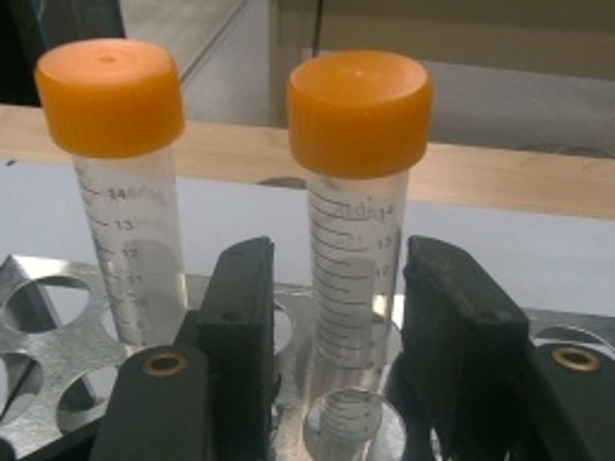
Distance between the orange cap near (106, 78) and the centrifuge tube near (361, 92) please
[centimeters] I'd say 3.8 centimeters.
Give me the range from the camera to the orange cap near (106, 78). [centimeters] Somewhere near 7.5 centimeters.
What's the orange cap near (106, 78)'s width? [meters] It's about 0.020 meters across.
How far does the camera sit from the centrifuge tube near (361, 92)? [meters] The centrifuge tube near (361, 92) sits about 0.062 meters away.
